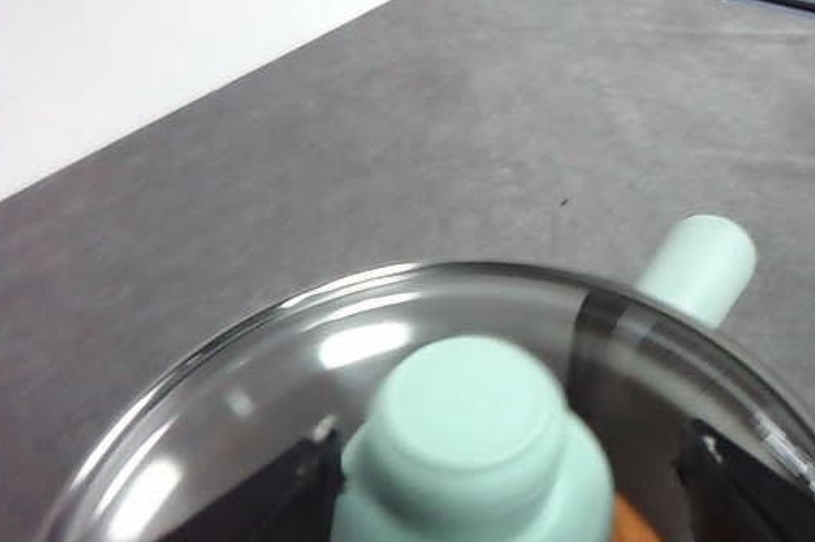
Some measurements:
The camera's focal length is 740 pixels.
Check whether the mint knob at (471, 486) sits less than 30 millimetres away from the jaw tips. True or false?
True

